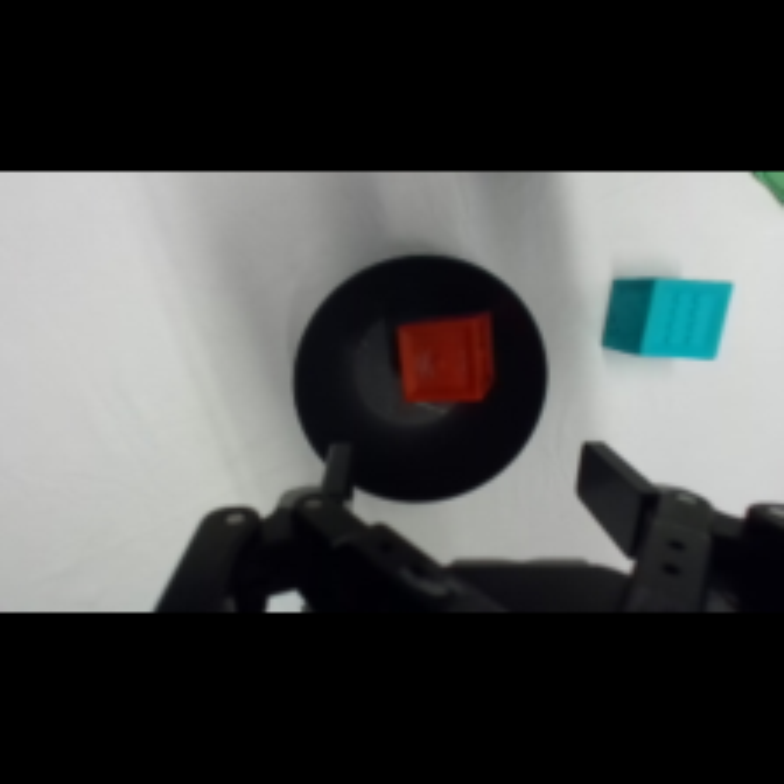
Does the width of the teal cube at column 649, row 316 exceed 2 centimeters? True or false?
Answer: true
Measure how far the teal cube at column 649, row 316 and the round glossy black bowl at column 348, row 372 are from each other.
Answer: around 22.0 centimeters
